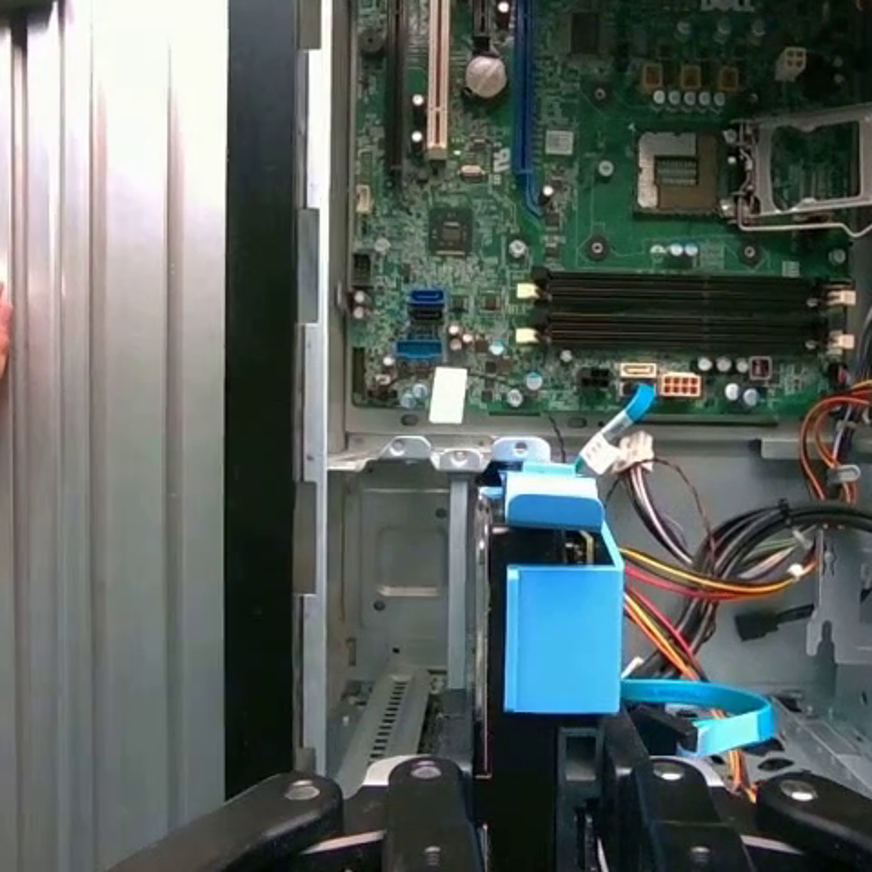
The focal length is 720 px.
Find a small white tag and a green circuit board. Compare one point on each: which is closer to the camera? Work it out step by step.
Small white tag: pixel (447, 400), depth ~ 29.0 cm
Green circuit board: pixel (636, 77), depth ~ 34.5 cm
Compare the depths: 29.0 < 34.5
Closer to the camera: small white tag
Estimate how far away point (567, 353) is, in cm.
34.4
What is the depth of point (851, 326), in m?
0.355
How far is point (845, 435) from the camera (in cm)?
33.7
